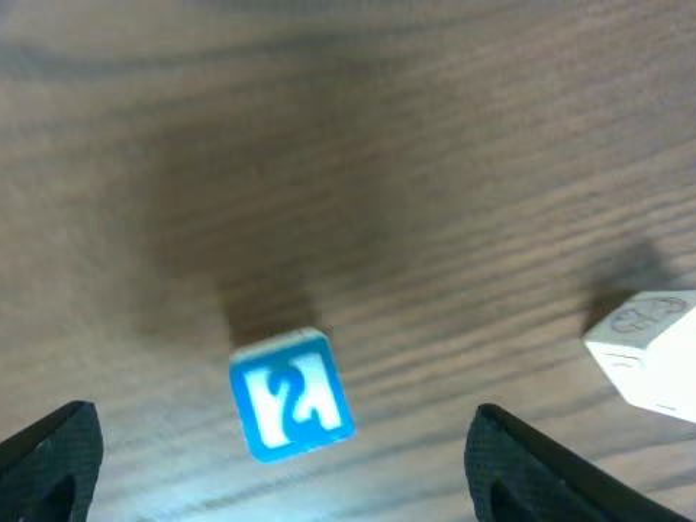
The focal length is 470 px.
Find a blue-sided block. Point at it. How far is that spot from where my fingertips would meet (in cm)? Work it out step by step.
Where the fingertips would meet: pixel (274, 429), depth ≈ 9.5 cm
Blue-sided block: pixel (296, 415), depth ≈ 13.1 cm
Ahead = object depth − fingertip depth = 13.1 − 9.5 = 3.6 cm
Right of the fingertips ≈ 0.6 cm
Down from the fingertips ≈ 0.9 cm
Distance = √(ahead² + right² + down²) = √(3.6² + 0.6² + 0.9²) = 3.8 cm
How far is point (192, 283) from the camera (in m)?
0.164
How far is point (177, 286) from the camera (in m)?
0.164
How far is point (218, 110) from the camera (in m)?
0.170
